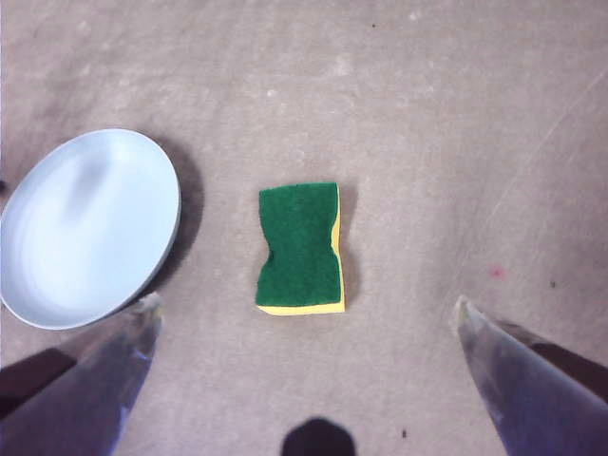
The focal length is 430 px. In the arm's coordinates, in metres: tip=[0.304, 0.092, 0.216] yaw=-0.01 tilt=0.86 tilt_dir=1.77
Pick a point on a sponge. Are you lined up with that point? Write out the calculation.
Sponge: at (300, 282)
Going straight down, the gripper lands at: (372, 384)
Gap right in the picture ≈ -0.046 m
Gap up in the picture ≈ 0.069 m
Picture right, in the arm's axes = (cos(yaw), sin(yaw)) = (cos(-0.01), sin(-0.01)) = (1.000, -0.010)
Picture up, in the arm's axes = (-sin(yaw), cos(yaw)) = (0.010, 1.000)
Move = gap right * picture right + gap up * picture up = -0.046 * (1.000, -0.010) + 0.069 * (0.010, 1.000) = (-0.045, 0.069) m
New position = tip + move = (0.304, 0.092) + (-0.045, 0.069) = (0.259, 0.161) m
Length of the move = sqrt((-0.045)^2 + 0.069^2) = 0.082 m
Lined up (within 0.02 m)? 0.082 >= 0.02, so no
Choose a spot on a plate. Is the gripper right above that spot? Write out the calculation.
Plate: at (89, 222)
Going straight down, the gripper lands at: (372, 384)
Gap right in the picture ≈ -0.268 m
Gap up in the picture ≈ 0.153 m
Picture right, in the arm's axes = (cos(yaw), sin(yaw)) = (cos(-0.01), sin(-0.01)) = (1.000, -0.010)
Picture up, in the arm's axes = (-sin(yaw), cos(yaw)) = (0.010, 1.000)
Move = gap right * picture right + gap up * picture up = -0.268 * (1.000, -0.010) + 0.153 * (0.010, 1.000) = (-0.266, 0.156) m
New position = tip + move = (0.304, 0.092) + (-0.266, 0.156) = (0.038, 0.248) m
Length of the move = sqrt((-0.266)^2 + 0.156^2) = 0.308 m
Lined up (within 0.02 m)? 0.308 >= 0.02, so no
